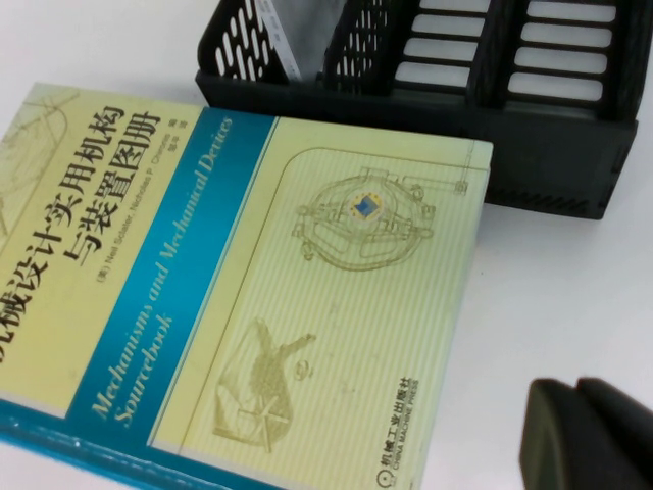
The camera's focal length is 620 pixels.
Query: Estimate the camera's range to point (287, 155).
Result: 311 mm
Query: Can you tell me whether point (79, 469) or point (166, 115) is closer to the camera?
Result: point (79, 469)
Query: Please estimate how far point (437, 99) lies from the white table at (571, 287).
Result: 161 mm
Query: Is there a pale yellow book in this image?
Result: yes
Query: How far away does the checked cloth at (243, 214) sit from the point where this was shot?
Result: I can't tell, because I don't see any checked cloth.
